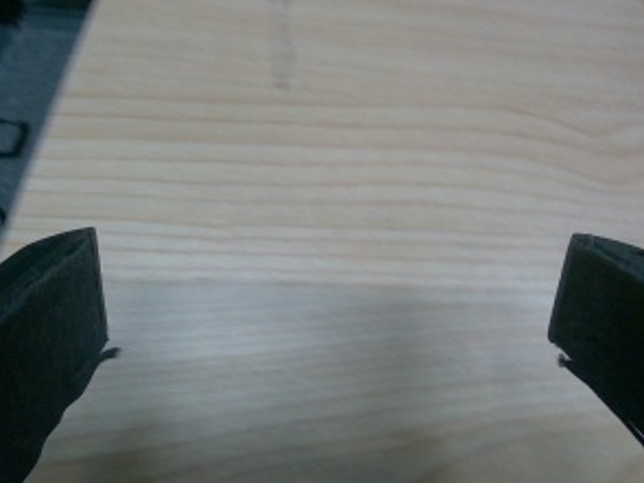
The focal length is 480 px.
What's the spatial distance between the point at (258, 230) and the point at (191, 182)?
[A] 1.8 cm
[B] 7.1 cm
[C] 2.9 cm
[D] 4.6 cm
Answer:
C
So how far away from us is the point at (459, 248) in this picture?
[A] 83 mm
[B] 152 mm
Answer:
B
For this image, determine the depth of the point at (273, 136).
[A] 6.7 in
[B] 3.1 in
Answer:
A
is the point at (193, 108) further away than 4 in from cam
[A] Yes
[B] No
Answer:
A
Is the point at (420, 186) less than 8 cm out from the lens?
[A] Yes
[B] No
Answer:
B
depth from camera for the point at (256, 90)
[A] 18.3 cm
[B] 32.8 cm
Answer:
A
